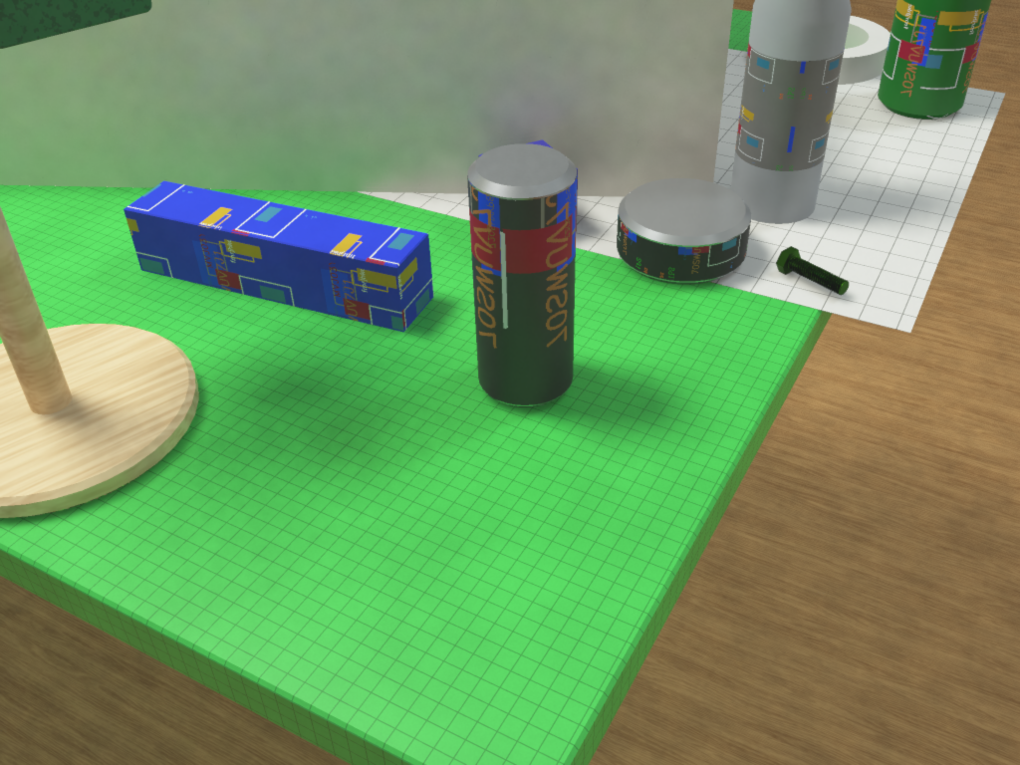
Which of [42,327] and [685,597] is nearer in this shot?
[42,327]

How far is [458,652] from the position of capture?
431 mm

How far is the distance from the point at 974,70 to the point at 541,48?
10.023 feet

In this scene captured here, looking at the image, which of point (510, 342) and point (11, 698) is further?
point (11, 698)

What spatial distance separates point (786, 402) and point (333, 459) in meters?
1.587

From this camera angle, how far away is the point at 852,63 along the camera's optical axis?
87.5 cm

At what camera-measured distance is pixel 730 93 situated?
2.881 ft

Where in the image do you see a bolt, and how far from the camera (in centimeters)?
(810, 271), 63.6 centimeters

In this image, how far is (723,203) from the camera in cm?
65.5

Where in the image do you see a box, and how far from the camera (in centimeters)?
(284, 254), 61.3 centimeters

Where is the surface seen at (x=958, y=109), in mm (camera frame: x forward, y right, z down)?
(825, 364, -222)

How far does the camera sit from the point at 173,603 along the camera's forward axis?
1.494ft

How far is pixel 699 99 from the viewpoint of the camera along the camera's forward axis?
68.7 cm

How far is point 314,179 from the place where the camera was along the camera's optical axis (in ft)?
2.462

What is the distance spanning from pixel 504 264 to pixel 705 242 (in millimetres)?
180

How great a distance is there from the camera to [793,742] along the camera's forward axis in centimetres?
141.3

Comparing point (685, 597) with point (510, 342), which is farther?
point (685, 597)

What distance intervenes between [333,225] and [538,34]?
0.190 metres

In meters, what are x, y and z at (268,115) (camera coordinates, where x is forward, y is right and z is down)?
(0.721, -0.171, -0.190)
